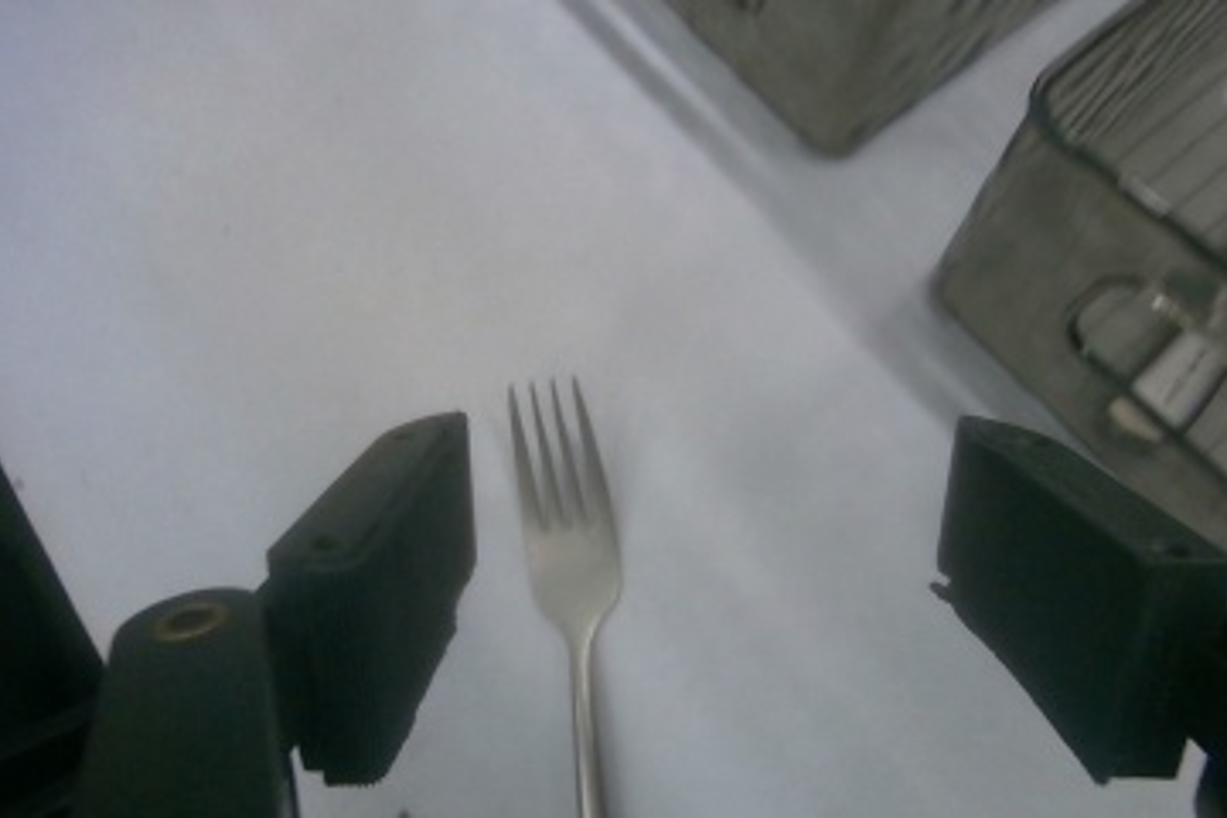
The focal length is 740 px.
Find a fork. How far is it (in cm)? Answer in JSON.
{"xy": [567, 512], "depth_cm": 19.8}
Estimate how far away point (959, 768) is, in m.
0.175
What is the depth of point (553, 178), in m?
0.226
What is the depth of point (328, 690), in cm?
6.8
